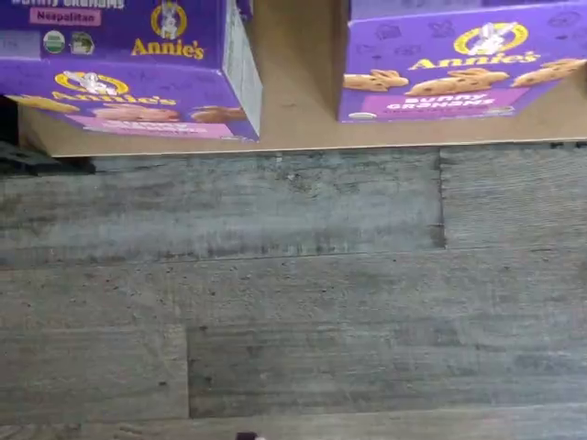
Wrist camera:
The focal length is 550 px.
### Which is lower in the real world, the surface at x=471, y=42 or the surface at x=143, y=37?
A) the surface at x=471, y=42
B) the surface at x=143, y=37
A

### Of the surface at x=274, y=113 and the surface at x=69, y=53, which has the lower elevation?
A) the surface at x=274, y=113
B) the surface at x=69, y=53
A

